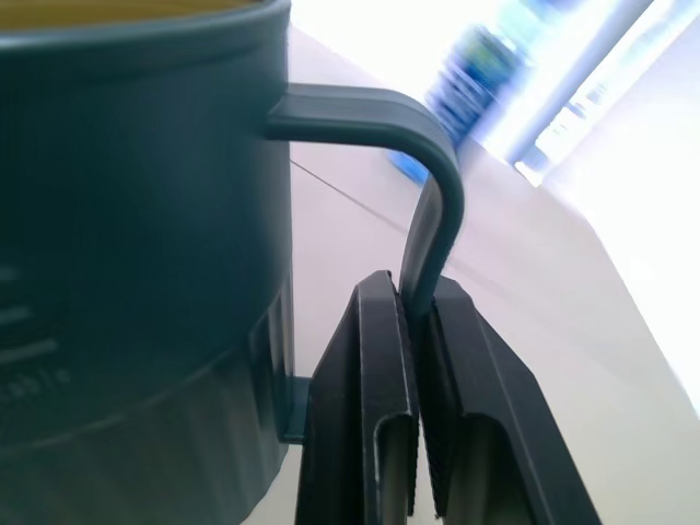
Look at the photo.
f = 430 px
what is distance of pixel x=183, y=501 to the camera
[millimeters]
90
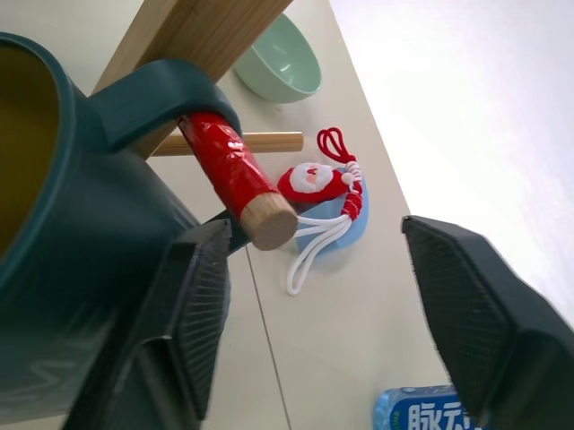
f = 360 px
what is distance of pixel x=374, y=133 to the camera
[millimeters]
616
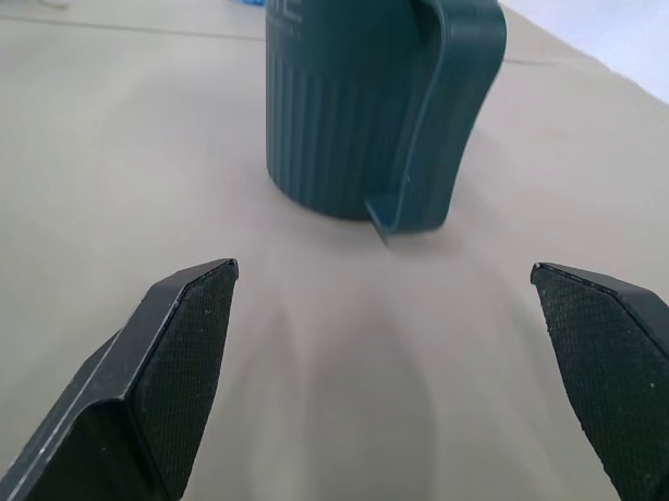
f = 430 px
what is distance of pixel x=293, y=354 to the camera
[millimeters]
127
